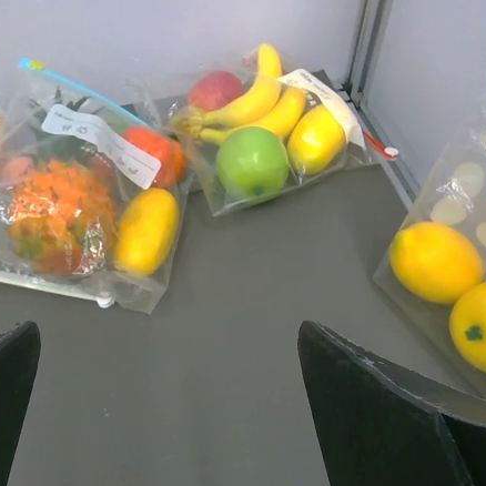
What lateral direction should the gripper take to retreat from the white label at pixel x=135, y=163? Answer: Right.
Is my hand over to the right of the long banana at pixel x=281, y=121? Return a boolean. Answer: False
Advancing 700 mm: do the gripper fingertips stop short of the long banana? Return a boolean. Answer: False
